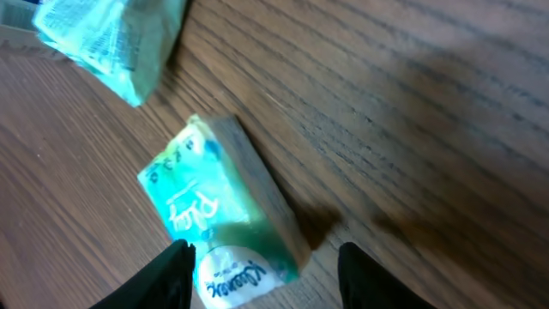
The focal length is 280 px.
I want to know how far the small teal tissue pack at x=227, y=218 is from the camera. Report lengths in cm. Answer: Close to 10.3 cm.
Hey, which is nearer the camera, the point at x=430, y=186 or the point at x=59, y=176? Answer: The nearer one is the point at x=430, y=186.
If I'm looking through this camera, how far away is the point at x=223, y=255, in cm? Answer: Around 10.5 cm.
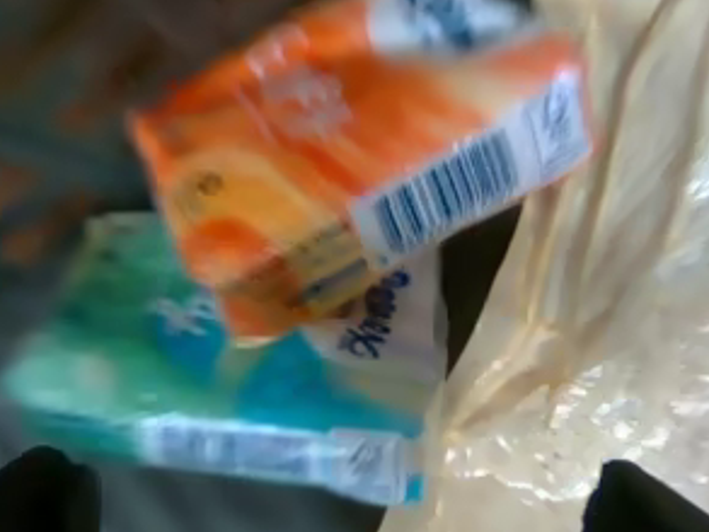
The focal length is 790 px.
I want to know how far the teal packet at x=202, y=395 is from the camera. Report lengths in cm. Answer: Close to 13.3 cm.
If I'm looking through this camera, how far away is the point at x=376, y=513, in cm? Answer: Around 18.0 cm.
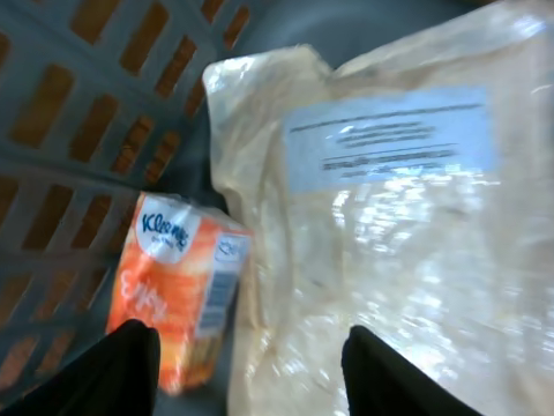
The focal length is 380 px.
I want to know how far the basket at x=4, y=150 is from the camera. Report lengths in cm. Answer: Close to 10.0 cm.
If I'm looking through this camera, how far away is the orange tissue pack at x=172, y=288, in cm? Answer: Around 14.7 cm.
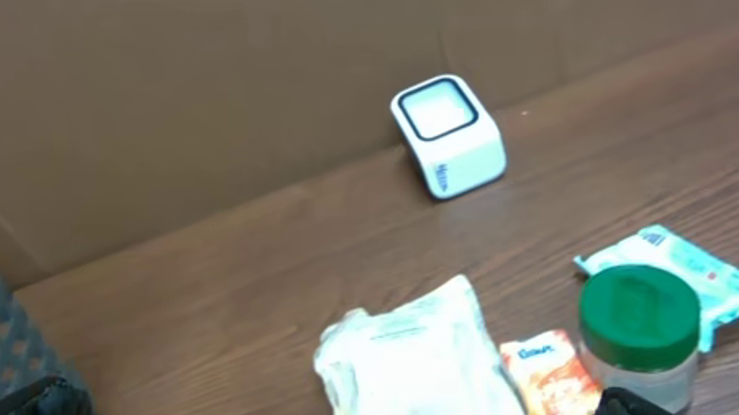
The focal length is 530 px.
I want to know how far the point at x=567, y=161 is from the camera. Report lengths in cm. Answer: Close to 59.0 cm.
If I'm looking through this camera, how far away is the pouch at x=423, y=402, in cm? Answer: Around 38.1 cm.
